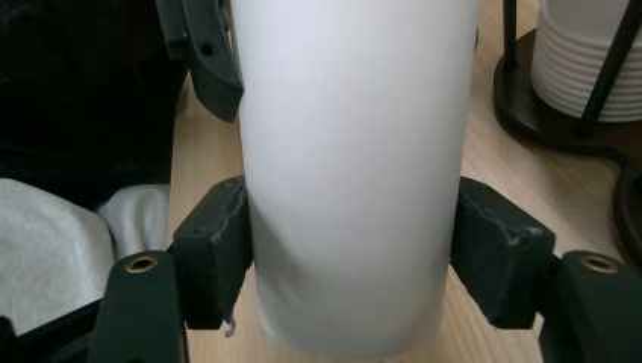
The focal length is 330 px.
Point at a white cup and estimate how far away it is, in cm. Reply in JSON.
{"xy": [355, 64], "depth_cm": 6.3}
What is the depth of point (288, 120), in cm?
7.0
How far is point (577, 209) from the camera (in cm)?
16.4
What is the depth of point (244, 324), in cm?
20.1
